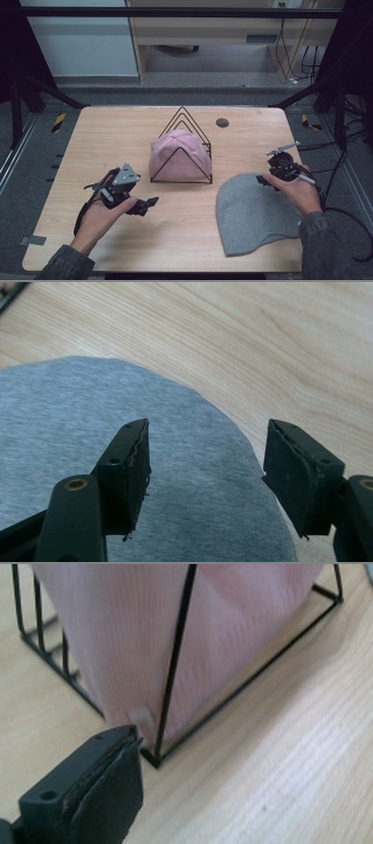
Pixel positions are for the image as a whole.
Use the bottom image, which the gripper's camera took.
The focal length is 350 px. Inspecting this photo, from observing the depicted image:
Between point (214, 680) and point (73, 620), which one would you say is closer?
point (73, 620)

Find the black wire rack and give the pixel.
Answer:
(178,649)

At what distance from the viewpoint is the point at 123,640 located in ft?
0.478

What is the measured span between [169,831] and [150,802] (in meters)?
0.020

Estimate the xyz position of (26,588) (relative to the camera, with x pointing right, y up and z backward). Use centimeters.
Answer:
(-13.3, 9.7, -32.7)

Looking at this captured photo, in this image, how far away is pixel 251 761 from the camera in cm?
20.0

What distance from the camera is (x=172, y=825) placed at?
0.187 meters

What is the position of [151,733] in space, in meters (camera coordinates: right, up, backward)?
(-0.018, -0.017, -0.197)

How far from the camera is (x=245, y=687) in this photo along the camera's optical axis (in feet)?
0.753

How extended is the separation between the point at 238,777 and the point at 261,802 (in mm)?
20

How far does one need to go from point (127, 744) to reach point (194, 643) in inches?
3.70

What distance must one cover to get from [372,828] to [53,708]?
20.8 centimetres

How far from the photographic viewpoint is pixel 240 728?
0.699 feet

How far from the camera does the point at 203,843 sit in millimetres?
178

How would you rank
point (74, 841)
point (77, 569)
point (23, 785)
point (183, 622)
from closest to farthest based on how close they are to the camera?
point (74, 841) → point (77, 569) → point (183, 622) → point (23, 785)

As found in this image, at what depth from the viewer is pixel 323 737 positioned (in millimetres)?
200

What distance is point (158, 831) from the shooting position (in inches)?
7.33
